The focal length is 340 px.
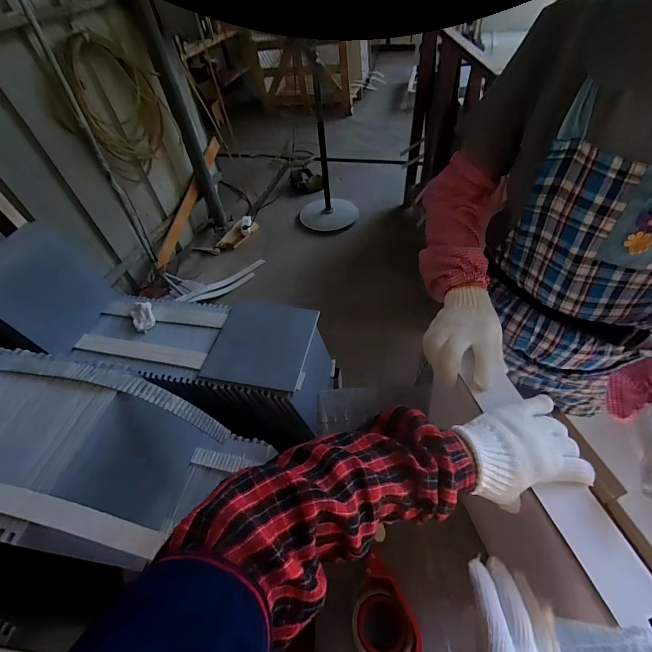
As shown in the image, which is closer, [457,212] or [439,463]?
[439,463]

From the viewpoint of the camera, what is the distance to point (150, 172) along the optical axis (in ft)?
5.622

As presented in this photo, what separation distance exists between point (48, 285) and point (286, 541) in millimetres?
1275

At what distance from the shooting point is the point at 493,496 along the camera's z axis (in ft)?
1.083

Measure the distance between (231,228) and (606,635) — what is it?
224.3 cm

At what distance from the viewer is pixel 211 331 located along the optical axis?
3.839ft

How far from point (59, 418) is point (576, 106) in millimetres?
939

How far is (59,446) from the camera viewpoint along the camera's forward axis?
592 millimetres

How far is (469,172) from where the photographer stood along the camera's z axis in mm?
554

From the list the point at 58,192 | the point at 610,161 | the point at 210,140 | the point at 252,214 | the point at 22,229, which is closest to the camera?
the point at 610,161

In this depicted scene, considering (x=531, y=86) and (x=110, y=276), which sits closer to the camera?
(x=531, y=86)

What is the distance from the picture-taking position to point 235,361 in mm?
1042

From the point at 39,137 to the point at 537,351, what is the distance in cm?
175.4

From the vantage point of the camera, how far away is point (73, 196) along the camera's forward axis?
53.82 inches

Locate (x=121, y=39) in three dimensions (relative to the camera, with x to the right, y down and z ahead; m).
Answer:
(-0.888, -1.241, 1.456)

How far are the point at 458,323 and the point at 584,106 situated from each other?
0.293m

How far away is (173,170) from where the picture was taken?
182.9 centimetres

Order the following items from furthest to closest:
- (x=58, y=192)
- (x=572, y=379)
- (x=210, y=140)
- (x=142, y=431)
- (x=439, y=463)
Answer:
(x=210, y=140) → (x=58, y=192) → (x=142, y=431) → (x=572, y=379) → (x=439, y=463)

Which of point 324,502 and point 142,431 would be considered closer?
point 324,502

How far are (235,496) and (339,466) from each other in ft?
0.275

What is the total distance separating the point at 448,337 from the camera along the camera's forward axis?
0.458 m

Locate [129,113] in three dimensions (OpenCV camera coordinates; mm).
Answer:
(-933, -1009, 1597)

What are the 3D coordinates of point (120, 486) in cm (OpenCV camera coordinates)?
(-39.4, 30.8, 64.5)
